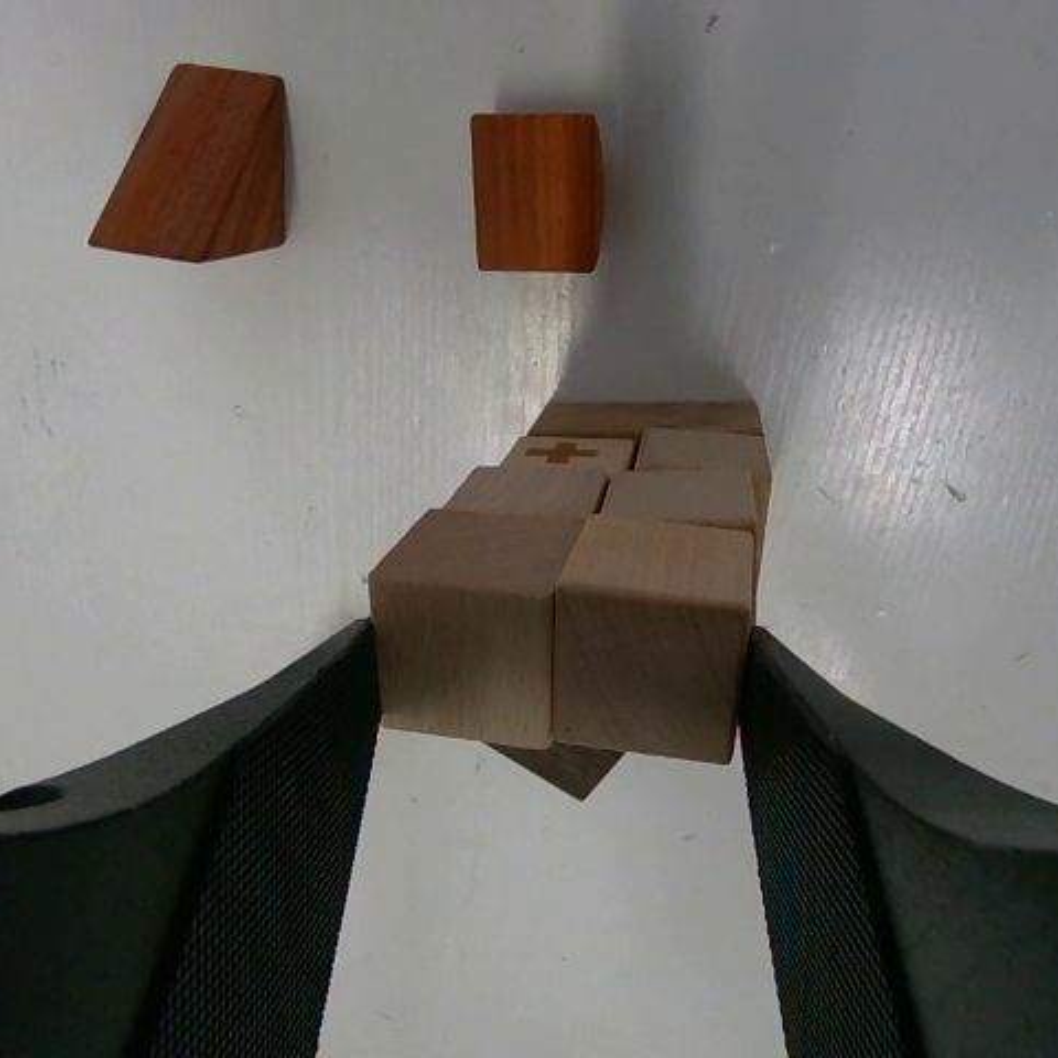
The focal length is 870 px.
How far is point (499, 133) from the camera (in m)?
0.20
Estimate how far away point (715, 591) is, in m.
0.13
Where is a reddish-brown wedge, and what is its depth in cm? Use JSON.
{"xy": [197, 166], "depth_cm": 21.0}
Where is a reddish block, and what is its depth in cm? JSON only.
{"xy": [536, 192], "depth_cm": 20.6}
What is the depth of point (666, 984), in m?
0.33
